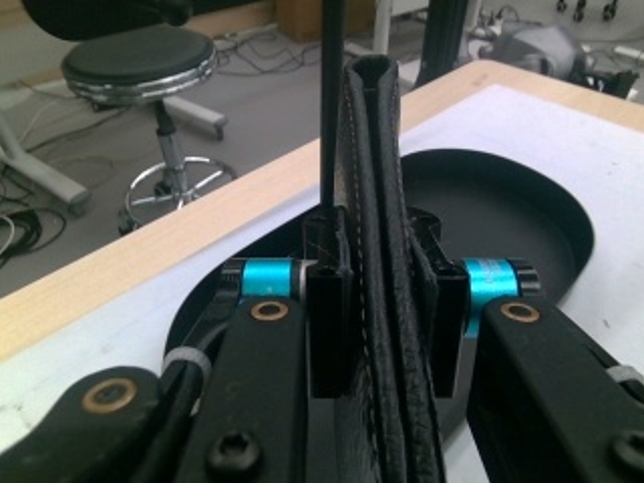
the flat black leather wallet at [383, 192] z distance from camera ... 9.9 cm
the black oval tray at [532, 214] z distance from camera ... 32.5 cm
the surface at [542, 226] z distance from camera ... 31.8 cm
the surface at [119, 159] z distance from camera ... 152.2 cm
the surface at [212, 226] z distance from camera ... 34.7 cm
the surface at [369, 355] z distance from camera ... 7.7 cm
